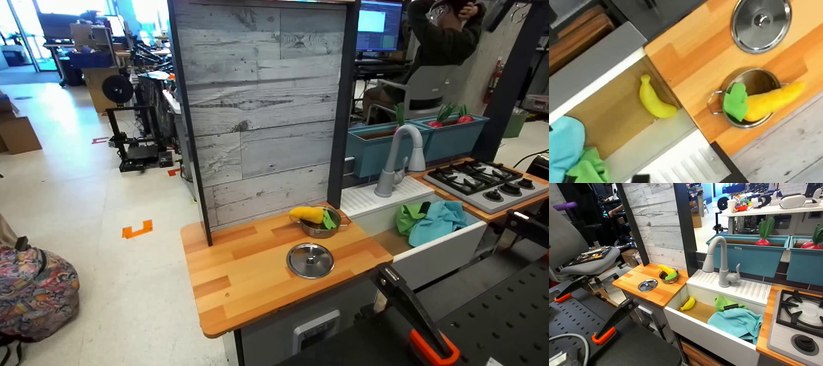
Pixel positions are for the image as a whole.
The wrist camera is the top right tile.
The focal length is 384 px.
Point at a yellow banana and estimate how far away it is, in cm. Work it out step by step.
Pixel: (656, 98)
Edges: (640, 83), (669, 117)
Apparent span = sqrt((669 - 640)^2 + (117 - 83)^2) = 45 px
True span: about 8.2 cm
Distance from the camera = focal length * true span / apparent span = 384 * 8.2 / 45 = 70.0 cm
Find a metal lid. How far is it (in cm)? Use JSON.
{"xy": [760, 18], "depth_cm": 57.3}
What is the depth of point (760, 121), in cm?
65.0
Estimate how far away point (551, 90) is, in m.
0.62
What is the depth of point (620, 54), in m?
0.57
